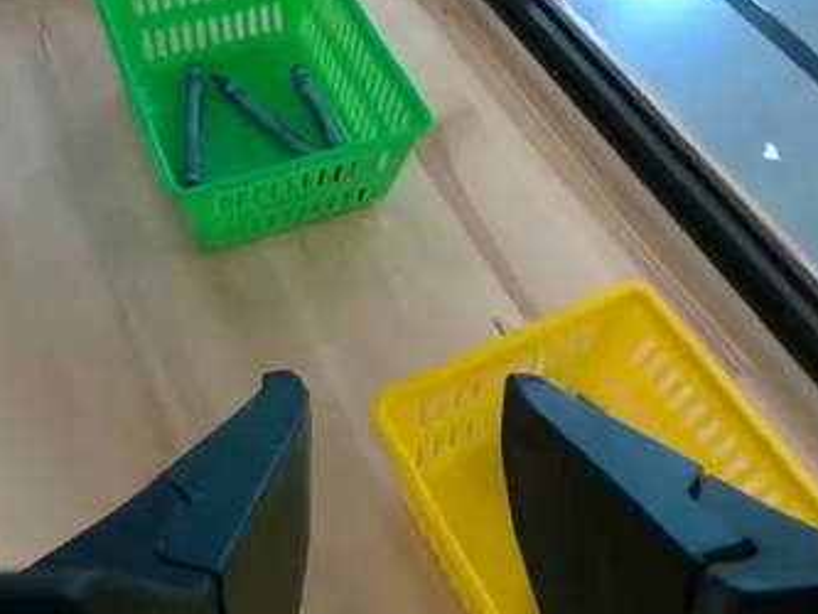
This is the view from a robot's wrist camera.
Q: Is the gripper's left side, from the camera's view, the side facing the grey crayon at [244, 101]?
Options: no | yes
A: yes
Q: With pixel x growing to the right, is the grey crayon's x-coordinate larger or smaller than the gripper's in the camera image?
Options: larger | smaller
A: smaller
Q: Would lifting the green bin at [239, 3] straight up in the picture leave it on the right side of the image?
Options: no | yes
A: no
